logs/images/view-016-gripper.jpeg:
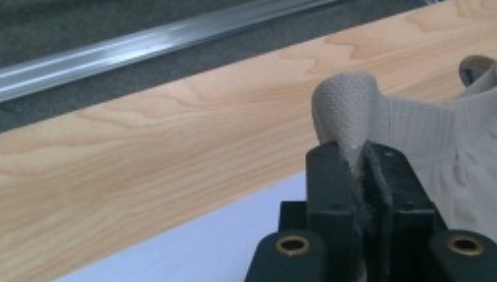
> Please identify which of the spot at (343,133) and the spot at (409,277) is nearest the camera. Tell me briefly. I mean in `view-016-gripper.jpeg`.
Looks like the spot at (409,277).
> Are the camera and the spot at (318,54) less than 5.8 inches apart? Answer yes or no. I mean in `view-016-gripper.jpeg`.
No
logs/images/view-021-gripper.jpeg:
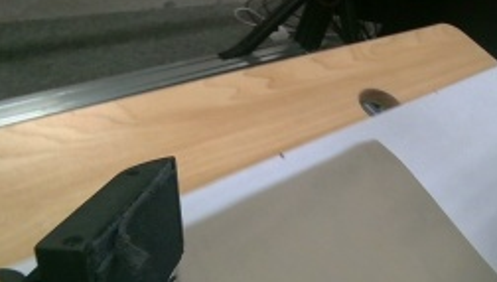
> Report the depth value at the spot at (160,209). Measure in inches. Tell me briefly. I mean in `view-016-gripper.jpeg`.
About 9.6 inches.
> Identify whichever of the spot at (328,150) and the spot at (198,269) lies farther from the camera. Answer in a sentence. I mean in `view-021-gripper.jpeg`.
The spot at (328,150) is farther.
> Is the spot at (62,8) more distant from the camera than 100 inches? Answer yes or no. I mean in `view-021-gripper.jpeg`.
No
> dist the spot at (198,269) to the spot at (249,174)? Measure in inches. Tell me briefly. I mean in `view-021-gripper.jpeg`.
Around 2.9 inches.
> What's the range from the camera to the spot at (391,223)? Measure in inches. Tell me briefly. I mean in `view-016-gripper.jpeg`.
3.0 inches or so.
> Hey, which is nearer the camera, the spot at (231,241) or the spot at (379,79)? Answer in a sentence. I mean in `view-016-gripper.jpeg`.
The closer one is the spot at (231,241).
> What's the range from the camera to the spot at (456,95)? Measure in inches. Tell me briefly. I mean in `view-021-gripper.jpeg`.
Maybe 15.9 inches.
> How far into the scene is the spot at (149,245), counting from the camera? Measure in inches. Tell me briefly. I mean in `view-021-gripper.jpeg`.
Around 3.3 inches.
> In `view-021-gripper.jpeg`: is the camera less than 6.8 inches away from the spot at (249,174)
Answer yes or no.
No
